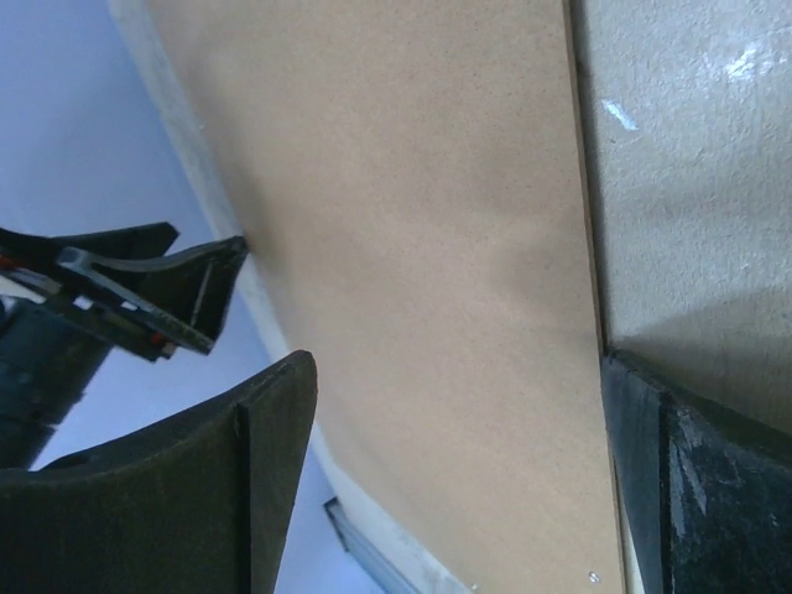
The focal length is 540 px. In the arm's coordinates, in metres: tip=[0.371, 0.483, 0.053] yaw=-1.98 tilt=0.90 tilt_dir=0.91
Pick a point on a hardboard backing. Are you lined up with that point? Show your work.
Hardboard backing: at (386, 110)
Where the gripper would land, going straight down: (537, 314)
Offset right in the picture: about -0.071 m
Offset up in the picture: about 0.043 m
Picture right, in the arm's axes = (cos(yaw), sin(yaw)) = (cos(-1.98), sin(-1.98)) = (-0.398, -0.917)
Picture up, in the arm's axes = (-sin(yaw), cos(yaw)) = (0.917, -0.398)
Move = offset right * picture right + offset up * picture up = -0.071 * (-0.398, -0.917) + 0.043 * (0.917, -0.398) = (0.068, 0.048) m
Target = tip + move = (0.371, 0.483) + (0.068, 0.048) = (0.439, 0.531) m
Distance to move = sqrt(0.068^2 + 0.048^2) = 0.083 m
Lined up (within 0.02 m)? 0.083 >= 0.02, so no
